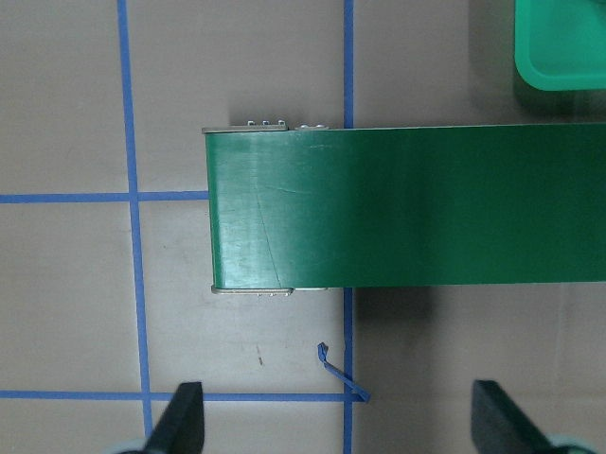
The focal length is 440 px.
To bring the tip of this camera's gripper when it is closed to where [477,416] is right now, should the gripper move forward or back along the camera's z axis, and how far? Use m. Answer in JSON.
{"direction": "back", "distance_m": 0.020}

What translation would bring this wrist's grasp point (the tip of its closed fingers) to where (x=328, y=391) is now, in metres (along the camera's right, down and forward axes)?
(0.013, 0.136, 0.355)

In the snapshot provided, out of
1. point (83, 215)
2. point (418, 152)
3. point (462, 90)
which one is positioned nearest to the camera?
point (418, 152)

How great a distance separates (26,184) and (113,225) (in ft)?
0.358

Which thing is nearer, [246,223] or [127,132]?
[246,223]

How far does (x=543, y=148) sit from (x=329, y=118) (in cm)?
21.2

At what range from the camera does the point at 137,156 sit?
489 millimetres

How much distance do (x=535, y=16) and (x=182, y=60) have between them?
0.374m

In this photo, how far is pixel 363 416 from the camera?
518mm

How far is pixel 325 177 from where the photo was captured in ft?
1.350

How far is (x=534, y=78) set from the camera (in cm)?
43.2

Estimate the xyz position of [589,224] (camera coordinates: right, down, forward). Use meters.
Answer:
(0.264, -0.002, 0.408)

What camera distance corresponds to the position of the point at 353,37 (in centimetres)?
46.4

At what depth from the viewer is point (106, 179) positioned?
49.3 centimetres

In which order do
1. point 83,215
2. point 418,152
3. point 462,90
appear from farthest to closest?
point 83,215 → point 462,90 → point 418,152

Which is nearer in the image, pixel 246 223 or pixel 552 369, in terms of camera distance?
pixel 246 223

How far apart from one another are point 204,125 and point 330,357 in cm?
30.0

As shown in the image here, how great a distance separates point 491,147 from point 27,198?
1.639 feet

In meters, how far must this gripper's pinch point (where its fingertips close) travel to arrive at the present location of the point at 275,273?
0.268

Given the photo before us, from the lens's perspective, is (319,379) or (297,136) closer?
(297,136)

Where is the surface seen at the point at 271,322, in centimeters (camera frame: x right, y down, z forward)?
(-4.2, 11.1, 50.8)

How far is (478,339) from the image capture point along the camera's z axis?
501mm

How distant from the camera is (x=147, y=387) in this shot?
52.4 centimetres

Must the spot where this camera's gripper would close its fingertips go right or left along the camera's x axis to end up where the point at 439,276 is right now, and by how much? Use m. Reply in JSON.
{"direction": "right", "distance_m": 0.115}

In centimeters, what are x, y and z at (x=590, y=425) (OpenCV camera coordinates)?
(33.2, 23.3, 51.0)

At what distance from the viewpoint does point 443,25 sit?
0.459 metres

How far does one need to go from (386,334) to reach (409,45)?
1.045 feet
